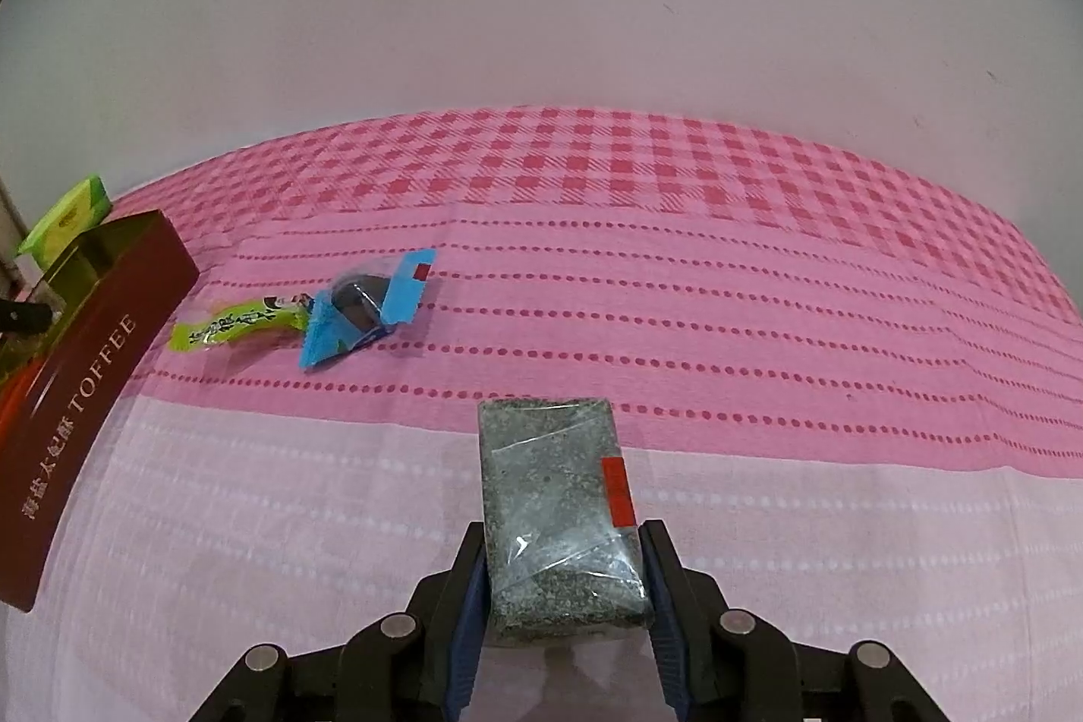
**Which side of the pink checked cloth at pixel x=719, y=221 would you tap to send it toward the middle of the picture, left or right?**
Right.

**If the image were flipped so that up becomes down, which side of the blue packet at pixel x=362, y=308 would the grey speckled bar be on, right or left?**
Right.

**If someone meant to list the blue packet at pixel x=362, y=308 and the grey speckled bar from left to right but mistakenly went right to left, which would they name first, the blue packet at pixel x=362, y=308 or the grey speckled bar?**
The grey speckled bar.

